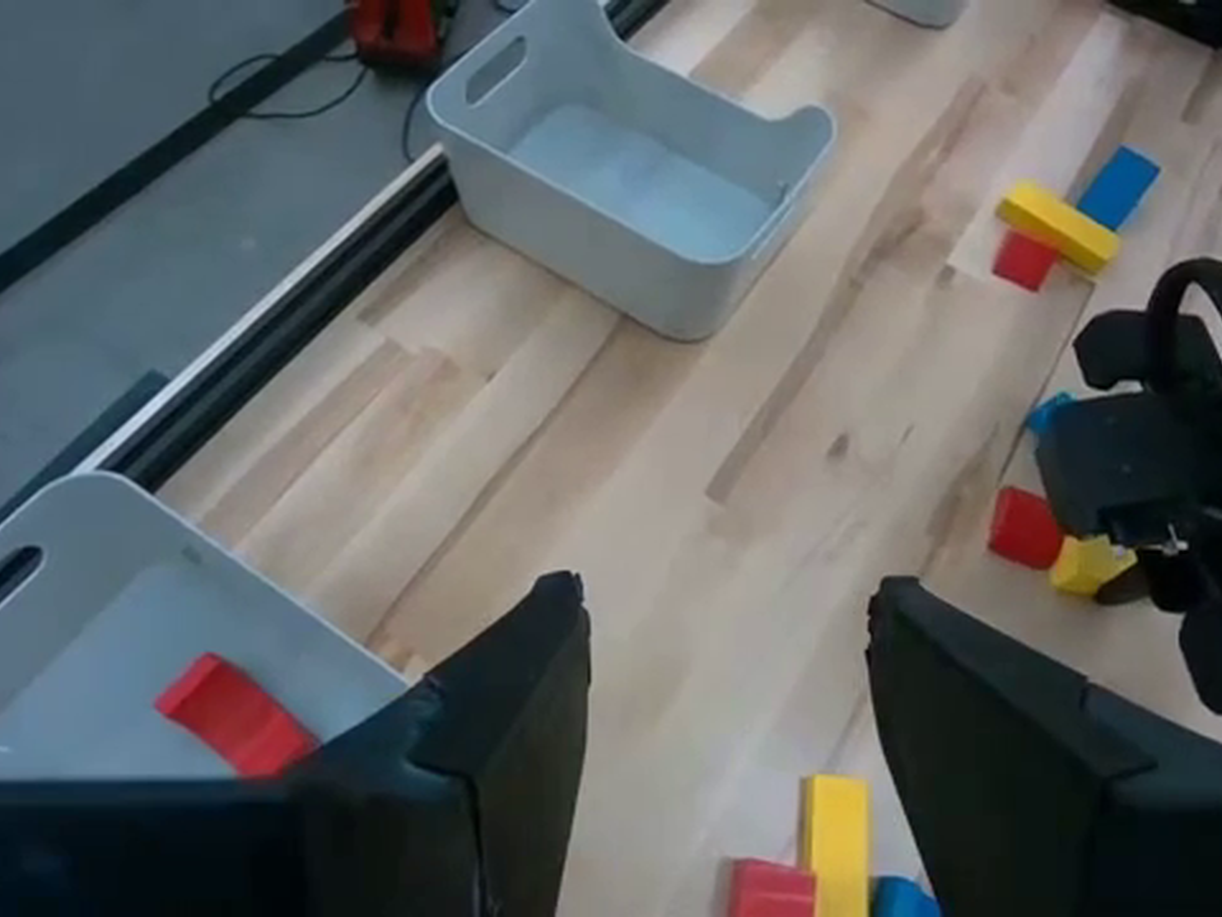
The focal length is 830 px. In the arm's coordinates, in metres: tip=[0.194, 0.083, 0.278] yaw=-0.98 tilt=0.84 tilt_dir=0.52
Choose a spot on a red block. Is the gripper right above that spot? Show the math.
Red block: at (1024, 533)
Spot straight below the gripper: (633, 816)
Error right in the image ≈ 0.200 m
Error up in the image ≈ 0.132 m
Image right, in the arm's axes = (cos(yaw), sin(yaw)) = (cos(-0.98), sin(-0.98)) = (0.557, -0.830)
Image up, in the arm's axes = (-sin(yaw), cos(yaw)) = (0.830, 0.557)
Move = error right · image right + error up · image up = 0.200 · (0.557, -0.830) + 0.132 · (0.830, 0.557) = (0.221, -0.092) m
New position = tip + move = (0.194, 0.083) + (0.221, -0.092) = (0.415, -0.009) m
Length of the move = √(0.221² + (-0.092)²) = 0.239 m
Lined up (within 0.02 m)? 0.239 ≥ 0.02, so no
